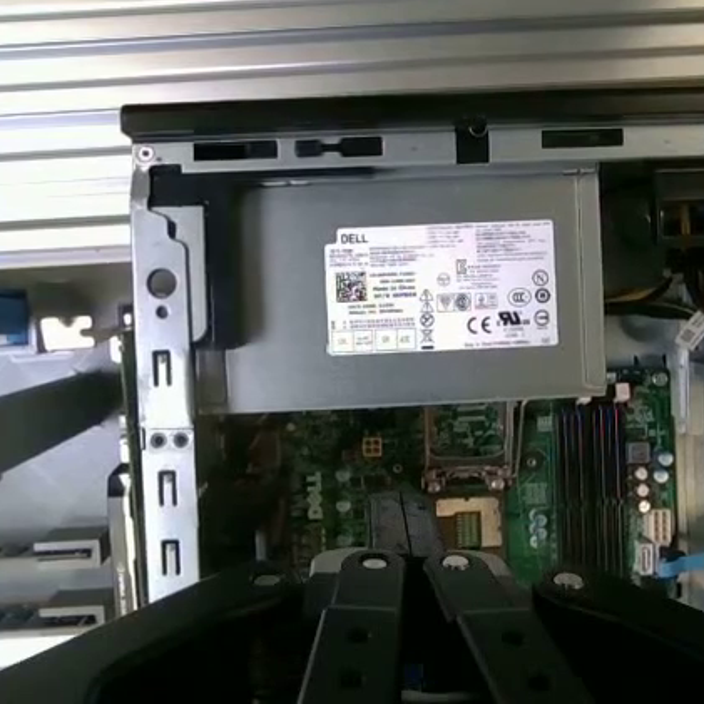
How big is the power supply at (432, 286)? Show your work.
Actual size ≈ 12.1 cm
Edges: (239, 296), (598, 279)
Size in the image = √((598 − 239)² + (296 − 279)²) = 359 px
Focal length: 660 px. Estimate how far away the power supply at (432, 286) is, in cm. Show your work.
Depth = focal length × actual size / size in the image = 660 × 12.1 / 359 = 22.2 cm
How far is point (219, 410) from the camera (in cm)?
22.2
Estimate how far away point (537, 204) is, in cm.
22.3
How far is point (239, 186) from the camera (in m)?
0.22
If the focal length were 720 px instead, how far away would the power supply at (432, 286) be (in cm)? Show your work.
Depth = focal length × actual size / size in the image = 720 × 12.1 / 359 = 24.3 cm
